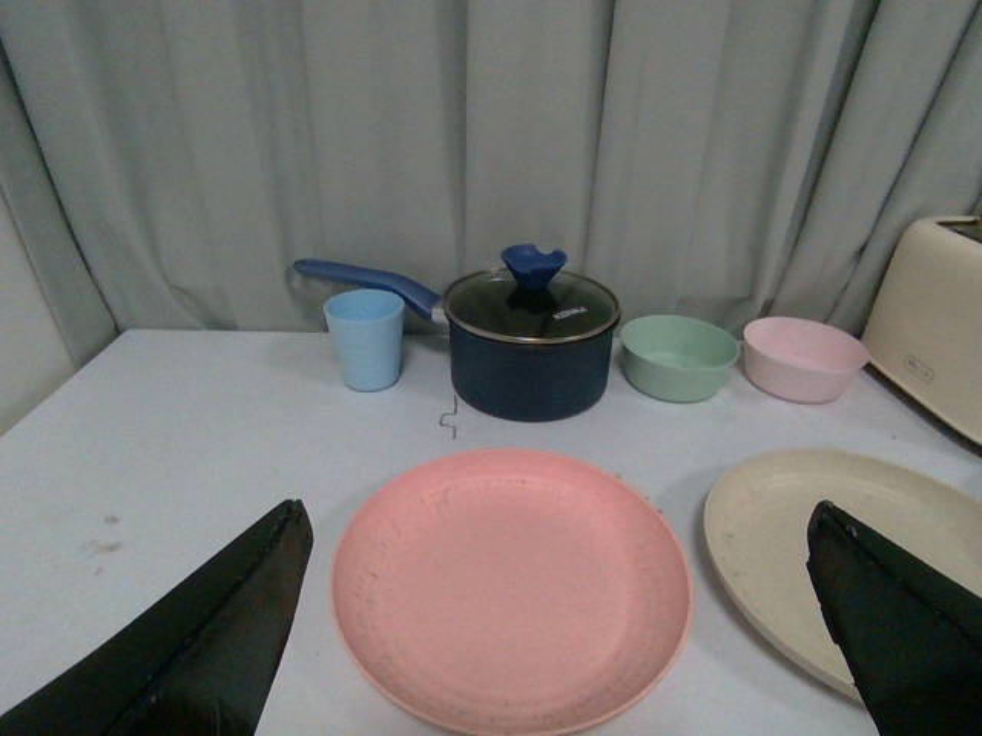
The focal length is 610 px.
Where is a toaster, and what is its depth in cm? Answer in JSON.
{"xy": [922, 338], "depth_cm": 59.7}
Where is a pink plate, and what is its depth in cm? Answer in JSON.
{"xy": [513, 589], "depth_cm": 40.8}
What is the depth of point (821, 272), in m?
0.667
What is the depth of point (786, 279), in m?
0.680
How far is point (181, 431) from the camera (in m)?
0.564
